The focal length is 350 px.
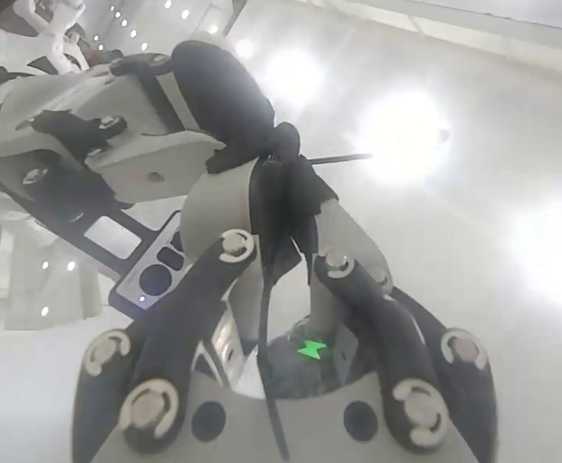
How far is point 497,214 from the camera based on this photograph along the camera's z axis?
3260mm

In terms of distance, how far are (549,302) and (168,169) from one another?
12.047 ft

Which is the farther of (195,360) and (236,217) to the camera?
(236,217)

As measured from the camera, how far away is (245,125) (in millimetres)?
125

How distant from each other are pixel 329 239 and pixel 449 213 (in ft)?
12.761

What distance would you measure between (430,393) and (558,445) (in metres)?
3.842

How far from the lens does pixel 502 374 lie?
10.580 ft

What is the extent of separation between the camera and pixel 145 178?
0.457 ft

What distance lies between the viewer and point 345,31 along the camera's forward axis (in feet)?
15.228

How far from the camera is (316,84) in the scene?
4960mm

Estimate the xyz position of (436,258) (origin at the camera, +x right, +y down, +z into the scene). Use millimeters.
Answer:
(1616, 237, 3672)

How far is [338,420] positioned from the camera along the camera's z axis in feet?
0.226

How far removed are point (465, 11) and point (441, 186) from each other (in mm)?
1872

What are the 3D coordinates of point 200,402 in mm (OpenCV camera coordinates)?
(-15, 30, 72)

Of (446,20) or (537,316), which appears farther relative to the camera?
(446,20)

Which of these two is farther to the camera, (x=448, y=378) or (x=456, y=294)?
(x=456, y=294)

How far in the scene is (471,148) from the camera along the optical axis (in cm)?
344.5
